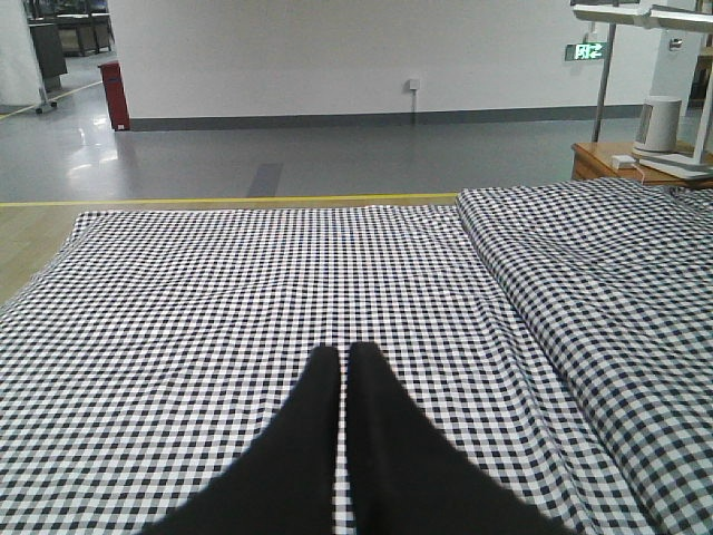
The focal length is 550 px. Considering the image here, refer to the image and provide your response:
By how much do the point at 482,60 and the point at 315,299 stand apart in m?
3.685

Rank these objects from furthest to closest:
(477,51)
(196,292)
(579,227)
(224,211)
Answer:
(477,51) > (224,211) > (579,227) > (196,292)

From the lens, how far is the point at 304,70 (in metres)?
4.260

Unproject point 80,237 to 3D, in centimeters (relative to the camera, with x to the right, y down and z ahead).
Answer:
(-63.6, -1.6, 135.9)

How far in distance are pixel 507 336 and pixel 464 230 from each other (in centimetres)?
46.5

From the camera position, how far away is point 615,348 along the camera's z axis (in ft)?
2.501

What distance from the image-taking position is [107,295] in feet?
3.558

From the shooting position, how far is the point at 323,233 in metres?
1.345

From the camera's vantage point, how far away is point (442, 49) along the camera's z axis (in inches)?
164.81

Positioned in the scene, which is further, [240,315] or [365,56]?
[365,56]

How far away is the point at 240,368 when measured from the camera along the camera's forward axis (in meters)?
0.858

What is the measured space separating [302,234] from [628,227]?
712 mm

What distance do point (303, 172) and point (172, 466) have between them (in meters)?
2.842

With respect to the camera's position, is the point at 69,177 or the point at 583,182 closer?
the point at 583,182

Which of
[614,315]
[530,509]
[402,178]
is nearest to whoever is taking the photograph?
[530,509]

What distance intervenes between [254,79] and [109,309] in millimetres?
3548

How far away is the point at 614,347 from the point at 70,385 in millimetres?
784

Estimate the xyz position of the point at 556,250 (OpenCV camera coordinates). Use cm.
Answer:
(42.1, 1.1, 108.5)

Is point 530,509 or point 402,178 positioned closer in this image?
point 530,509

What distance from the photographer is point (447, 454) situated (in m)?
0.078

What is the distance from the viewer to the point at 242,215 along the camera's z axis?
4.849ft

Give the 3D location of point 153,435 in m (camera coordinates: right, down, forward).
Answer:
(-0.246, 0.249, 0.728)

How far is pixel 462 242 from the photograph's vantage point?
1.271 metres
